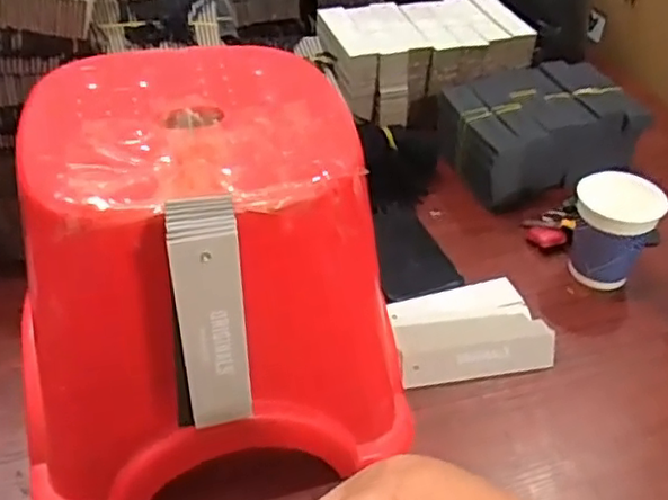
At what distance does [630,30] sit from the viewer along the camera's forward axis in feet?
3.333

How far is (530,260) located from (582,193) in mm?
92

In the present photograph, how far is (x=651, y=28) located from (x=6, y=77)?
32.08 inches

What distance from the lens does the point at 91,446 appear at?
1.509 feet

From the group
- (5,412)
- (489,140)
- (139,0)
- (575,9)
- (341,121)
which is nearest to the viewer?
(341,121)

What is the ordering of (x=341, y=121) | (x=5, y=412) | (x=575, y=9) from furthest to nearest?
(x=575, y=9), (x=5, y=412), (x=341, y=121)

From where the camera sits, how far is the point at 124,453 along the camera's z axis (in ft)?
1.506

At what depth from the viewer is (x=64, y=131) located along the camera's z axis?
0.430 metres

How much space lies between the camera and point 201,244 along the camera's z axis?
33.7cm

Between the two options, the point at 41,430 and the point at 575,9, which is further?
the point at 575,9

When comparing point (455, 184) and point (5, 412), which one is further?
point (455, 184)

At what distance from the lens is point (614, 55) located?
104.6 cm

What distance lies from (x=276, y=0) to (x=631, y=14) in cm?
49.2

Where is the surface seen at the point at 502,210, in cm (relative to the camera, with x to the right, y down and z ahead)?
(17.1, -4.1, 73.9)

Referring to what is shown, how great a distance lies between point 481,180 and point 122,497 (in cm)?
46.2

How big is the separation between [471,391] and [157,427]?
250 millimetres

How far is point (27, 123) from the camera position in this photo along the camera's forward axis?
43.6 centimetres

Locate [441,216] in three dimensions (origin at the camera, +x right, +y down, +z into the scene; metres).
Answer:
(0.109, -0.034, 0.746)

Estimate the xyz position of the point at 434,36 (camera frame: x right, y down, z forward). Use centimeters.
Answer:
(11.2, -23.7, 81.3)

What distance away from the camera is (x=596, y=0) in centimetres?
104.0

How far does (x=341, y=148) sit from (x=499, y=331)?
0.797 ft

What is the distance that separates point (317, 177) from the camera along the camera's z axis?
40.2cm

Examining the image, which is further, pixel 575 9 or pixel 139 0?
pixel 575 9
